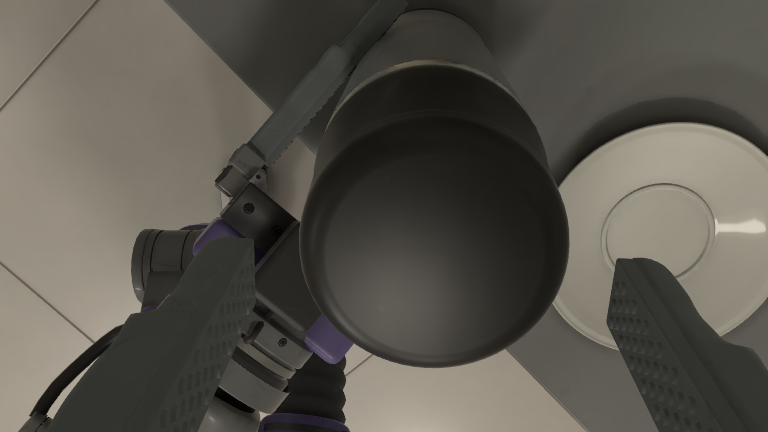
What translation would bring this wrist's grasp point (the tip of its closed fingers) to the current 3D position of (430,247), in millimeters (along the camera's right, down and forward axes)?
(0, -7, 11)

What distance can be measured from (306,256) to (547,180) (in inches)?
2.45

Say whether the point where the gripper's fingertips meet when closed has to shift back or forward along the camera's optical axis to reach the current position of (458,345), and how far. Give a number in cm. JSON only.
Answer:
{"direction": "forward", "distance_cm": 2.1}

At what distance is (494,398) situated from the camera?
1.465 m

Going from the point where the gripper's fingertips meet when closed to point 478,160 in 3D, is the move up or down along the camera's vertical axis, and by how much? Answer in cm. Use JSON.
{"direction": "up", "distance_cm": 2.8}

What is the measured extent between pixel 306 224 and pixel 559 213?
6.2cm

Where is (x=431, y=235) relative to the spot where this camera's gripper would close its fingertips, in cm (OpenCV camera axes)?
(0.1, -1.0, 1.0)

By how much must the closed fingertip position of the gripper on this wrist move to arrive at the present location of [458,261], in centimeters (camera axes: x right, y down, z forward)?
(0.7, -0.4, 1.2)

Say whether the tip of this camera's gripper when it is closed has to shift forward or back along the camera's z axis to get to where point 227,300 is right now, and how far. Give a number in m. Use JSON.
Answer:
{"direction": "back", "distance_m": 0.024}

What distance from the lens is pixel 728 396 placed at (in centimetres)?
11.2

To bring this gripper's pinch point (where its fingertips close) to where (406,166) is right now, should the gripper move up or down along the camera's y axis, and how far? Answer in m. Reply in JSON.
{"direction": "up", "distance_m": 0.026}

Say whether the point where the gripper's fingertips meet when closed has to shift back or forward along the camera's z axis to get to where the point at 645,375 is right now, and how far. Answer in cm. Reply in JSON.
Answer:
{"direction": "back", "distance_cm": 2.8}

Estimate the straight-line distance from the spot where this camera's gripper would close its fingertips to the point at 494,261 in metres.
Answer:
0.020

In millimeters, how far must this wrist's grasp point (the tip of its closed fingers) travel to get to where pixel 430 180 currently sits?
24

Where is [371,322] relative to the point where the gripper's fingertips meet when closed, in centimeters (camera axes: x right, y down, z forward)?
(-1.4, 1.2, 1.9)

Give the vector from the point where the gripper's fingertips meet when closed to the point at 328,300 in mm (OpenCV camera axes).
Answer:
(-25, 7, 18)

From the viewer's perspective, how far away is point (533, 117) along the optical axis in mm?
434

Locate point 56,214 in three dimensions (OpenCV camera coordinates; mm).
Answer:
(-612, -3, 1367)

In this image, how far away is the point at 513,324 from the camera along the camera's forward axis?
186 mm

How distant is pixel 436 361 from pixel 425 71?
87 millimetres
